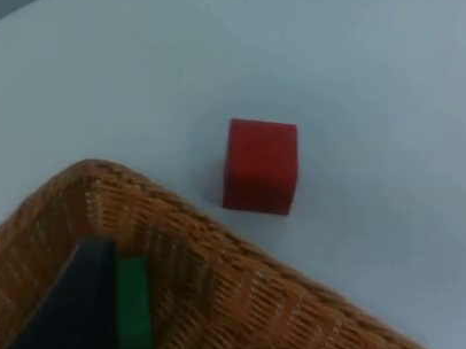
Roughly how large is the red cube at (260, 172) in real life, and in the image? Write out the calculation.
Actual span ≈ 6.7 cm
Edge pixels: (257, 211), (266, 121)
Span in the image = √((266 − 257)² + (211 − 121)²) = 90 px
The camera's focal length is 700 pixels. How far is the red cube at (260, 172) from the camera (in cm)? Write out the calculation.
Depth = focal length × actual span / span in the image = 700 × 6.7 / 90 = 52.1 cm
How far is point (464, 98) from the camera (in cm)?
60.4
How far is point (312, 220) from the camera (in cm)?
52.1
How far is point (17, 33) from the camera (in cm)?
67.2
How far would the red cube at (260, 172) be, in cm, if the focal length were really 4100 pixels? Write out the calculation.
Depth = focal length × actual span / span in the image = 4100 × 6.7 / 90 = 305.2 cm
